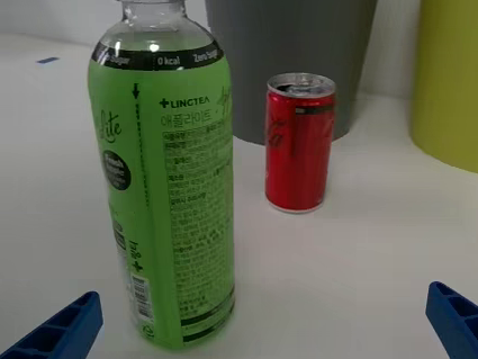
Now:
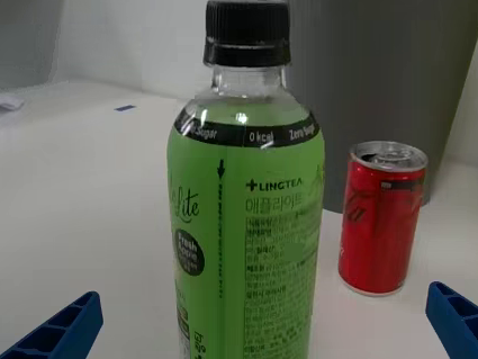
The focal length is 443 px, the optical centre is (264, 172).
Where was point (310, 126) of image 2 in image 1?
[213, 51]
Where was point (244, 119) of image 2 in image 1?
[153, 46]
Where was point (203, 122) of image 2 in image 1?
[117, 51]
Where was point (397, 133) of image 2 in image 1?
[314, 66]
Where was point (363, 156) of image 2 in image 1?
[279, 87]
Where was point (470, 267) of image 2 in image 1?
[381, 183]
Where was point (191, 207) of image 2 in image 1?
[114, 128]
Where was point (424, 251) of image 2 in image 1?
[342, 173]
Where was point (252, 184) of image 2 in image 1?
[164, 102]
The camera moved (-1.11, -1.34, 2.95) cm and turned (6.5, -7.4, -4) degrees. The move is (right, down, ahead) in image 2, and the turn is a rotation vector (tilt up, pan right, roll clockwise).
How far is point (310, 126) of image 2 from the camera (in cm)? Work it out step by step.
In image 1: (213, 51)
Lens distortion: small
Corrected for the turn = (213, 51) rotated by (-6.5, 7.4, 4) degrees = (278, 103)
Shift in x = 278 - 310 = -32 px
Pixels from centre = 278 - 264 = 14 px
Depth = (focal length * move right - pixels from centre * move ahead) / shift = (443 * (-1.11) - 14 * 2.95) / (-32) = (-491.73 - 41.3) / (-32) = -533.03 / (-32) = 16.7 cm
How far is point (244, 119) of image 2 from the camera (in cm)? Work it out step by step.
In image 1: (153, 46)
Lens distortion: small
Corrected for the turn = (153, 46) rotated by (-6.5, 7.4, 4) degrees = (221, 96)
Shift in x = 221 - 244 = -23 px
Pixels from centre = 221 - 264 = -43 px
Depth = (focal length * move right - pixels from centre * move ahead) / shift = (443 * (-1.11) - (-43) * 2.95) / (-23) = (-491.73 - (-126.85)) / (-23) = -364.88 / (-23) = 15.9 cm
